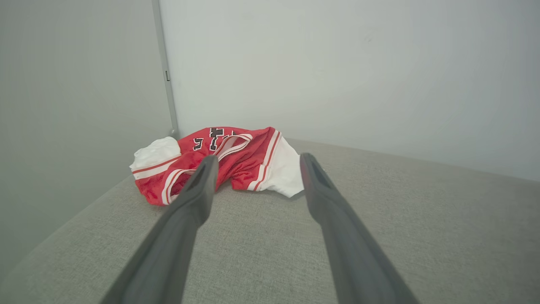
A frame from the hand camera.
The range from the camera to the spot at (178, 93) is 791 mm.
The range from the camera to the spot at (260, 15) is 603 mm.
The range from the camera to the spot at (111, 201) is 314 mm.
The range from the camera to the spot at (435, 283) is 205 mm.
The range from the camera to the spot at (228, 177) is 325 mm.
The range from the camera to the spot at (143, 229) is 261 mm.
